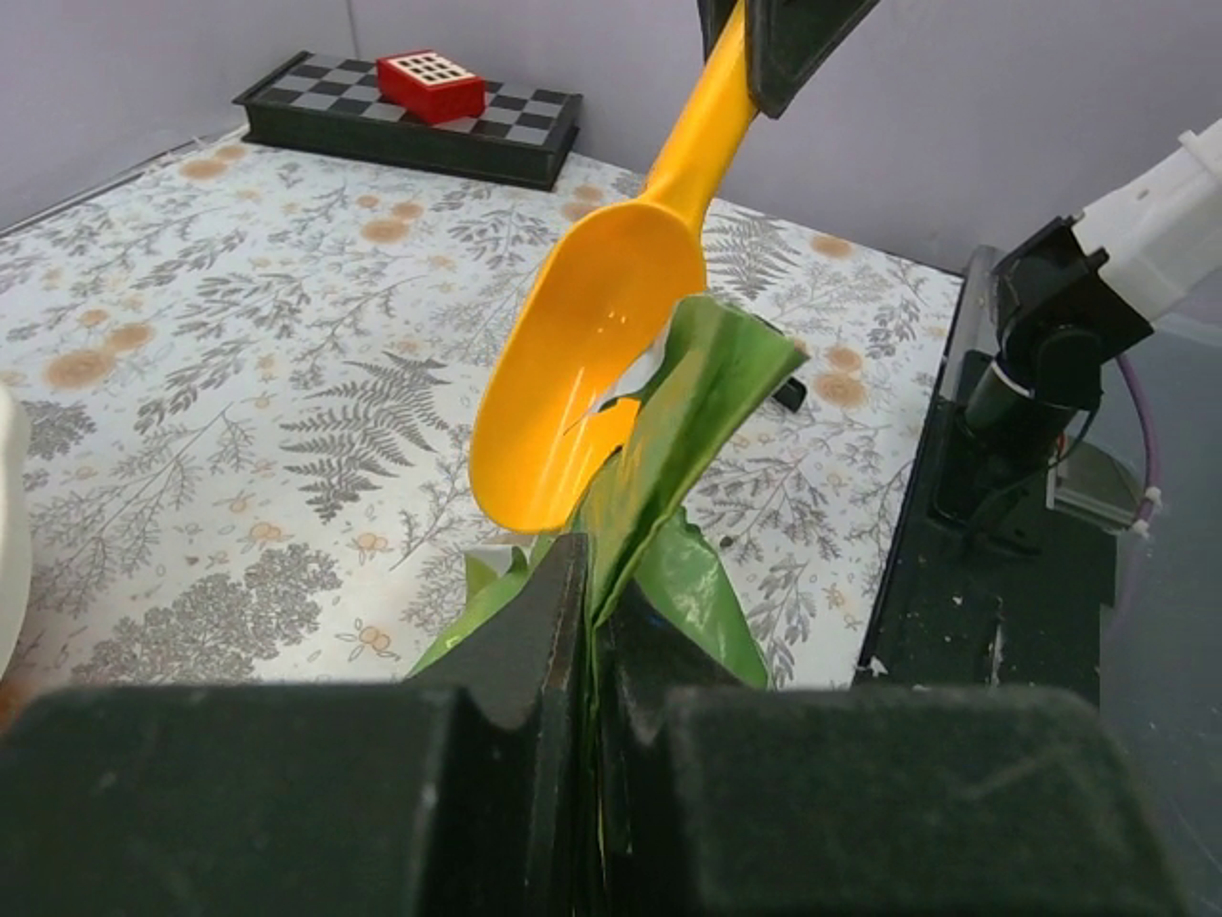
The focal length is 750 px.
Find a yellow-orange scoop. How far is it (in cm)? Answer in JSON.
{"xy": [608, 287], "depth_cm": 26.8}
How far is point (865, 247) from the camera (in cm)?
71.6
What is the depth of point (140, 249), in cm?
59.5
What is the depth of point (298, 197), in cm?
67.5
